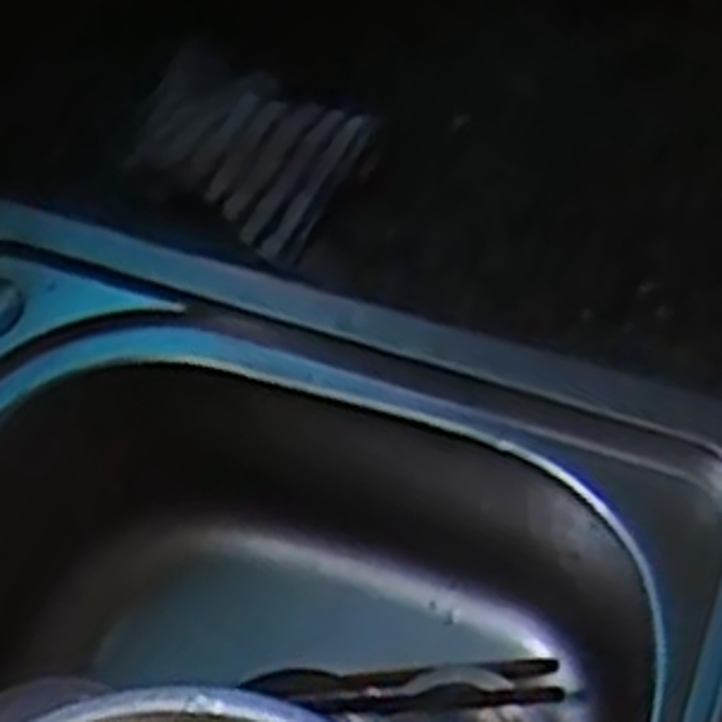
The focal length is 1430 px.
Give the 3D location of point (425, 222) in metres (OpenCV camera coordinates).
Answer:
(0.029, -0.061, 0.630)

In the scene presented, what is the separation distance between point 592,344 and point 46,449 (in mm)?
254

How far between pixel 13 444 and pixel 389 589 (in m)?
0.197

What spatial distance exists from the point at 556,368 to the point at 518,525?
0.353 feet

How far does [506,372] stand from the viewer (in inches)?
23.80

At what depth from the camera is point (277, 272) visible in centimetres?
63.6

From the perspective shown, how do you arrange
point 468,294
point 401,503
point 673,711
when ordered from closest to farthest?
point 673,711
point 468,294
point 401,503

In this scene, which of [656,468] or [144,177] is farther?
[144,177]

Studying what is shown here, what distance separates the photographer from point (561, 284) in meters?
0.614

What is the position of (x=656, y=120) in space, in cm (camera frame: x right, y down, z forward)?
(13.9, -11.3, 65.7)

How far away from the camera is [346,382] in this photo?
2.051 ft

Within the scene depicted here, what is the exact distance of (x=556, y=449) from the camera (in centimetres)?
60.1

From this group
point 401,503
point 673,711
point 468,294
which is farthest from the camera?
point 401,503

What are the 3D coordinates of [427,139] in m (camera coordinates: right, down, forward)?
(0.031, -0.102, 0.650)

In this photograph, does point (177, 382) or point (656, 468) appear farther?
point (177, 382)

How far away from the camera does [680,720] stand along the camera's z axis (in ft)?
1.839

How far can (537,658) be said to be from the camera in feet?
2.284

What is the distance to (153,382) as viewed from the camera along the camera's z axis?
2.137ft

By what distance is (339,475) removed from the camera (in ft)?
2.299

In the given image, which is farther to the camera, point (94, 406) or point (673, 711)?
point (94, 406)

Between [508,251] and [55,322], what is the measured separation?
0.676 feet

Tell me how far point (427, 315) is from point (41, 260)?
18.0 centimetres

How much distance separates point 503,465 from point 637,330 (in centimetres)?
8.8
